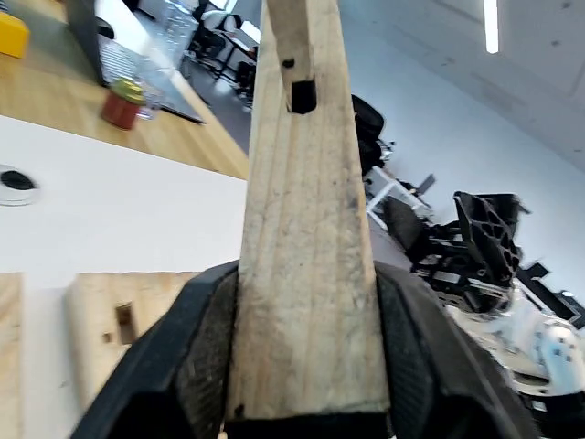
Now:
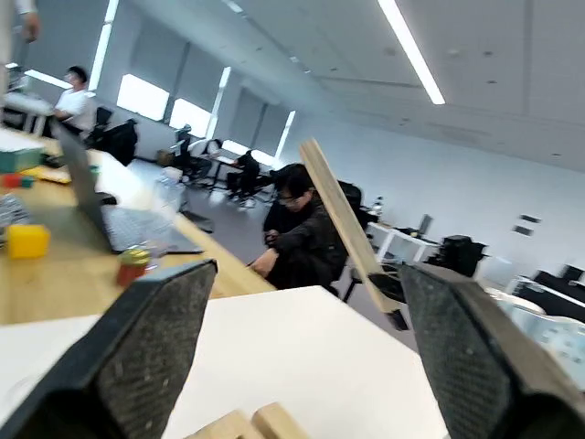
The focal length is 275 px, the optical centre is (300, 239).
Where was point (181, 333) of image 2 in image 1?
on the gripper
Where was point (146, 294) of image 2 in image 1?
on the gripper
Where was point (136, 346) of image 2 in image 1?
on the gripper
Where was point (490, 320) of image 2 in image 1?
on the gripper
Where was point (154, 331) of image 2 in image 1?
on the gripper
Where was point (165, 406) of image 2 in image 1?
on the gripper
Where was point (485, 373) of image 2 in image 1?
on the gripper
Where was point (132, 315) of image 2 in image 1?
on the gripper
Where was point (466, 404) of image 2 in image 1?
on the gripper
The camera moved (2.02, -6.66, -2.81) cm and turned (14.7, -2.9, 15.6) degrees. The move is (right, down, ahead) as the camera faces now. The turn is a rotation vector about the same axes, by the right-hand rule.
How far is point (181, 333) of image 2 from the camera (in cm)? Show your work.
Match in image 1: it moves with the camera, so can't triangulate
Estimated depth ≈ 7.5 cm
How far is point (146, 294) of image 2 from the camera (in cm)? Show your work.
Match in image 1: it moves with the camera, so can't triangulate
Estimated depth ≈ 6.3 cm
